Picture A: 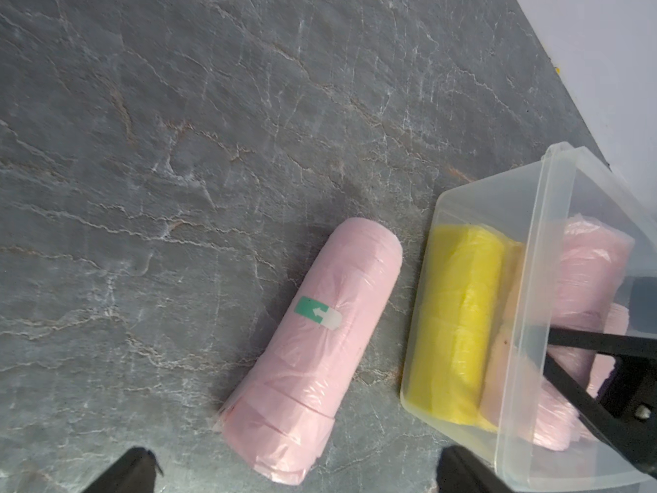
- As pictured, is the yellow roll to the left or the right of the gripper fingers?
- Right
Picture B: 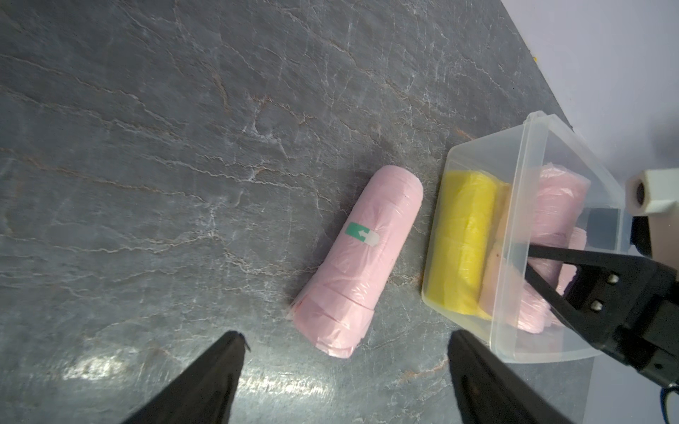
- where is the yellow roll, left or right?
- Right
